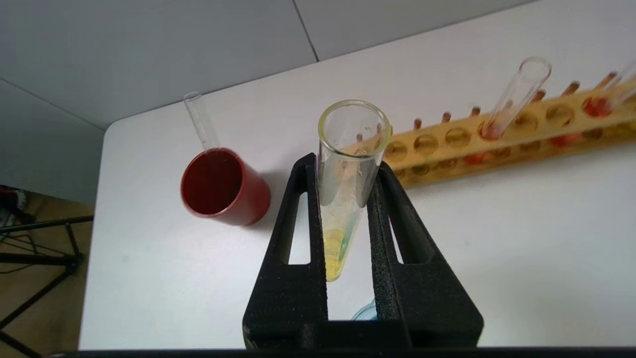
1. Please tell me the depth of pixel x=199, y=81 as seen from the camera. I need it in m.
It's roughly 0.494 meters from the lens.
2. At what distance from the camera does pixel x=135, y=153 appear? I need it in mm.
Maybe 528 millimeters.
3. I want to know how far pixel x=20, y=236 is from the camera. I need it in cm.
It's roughly 156.5 centimeters from the lens.
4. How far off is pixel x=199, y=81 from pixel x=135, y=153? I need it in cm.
I get 16.4 centimeters.
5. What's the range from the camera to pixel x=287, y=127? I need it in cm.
Pixel x=287, y=127 sits about 46.5 centimeters away.
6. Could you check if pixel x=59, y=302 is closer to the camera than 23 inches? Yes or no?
No
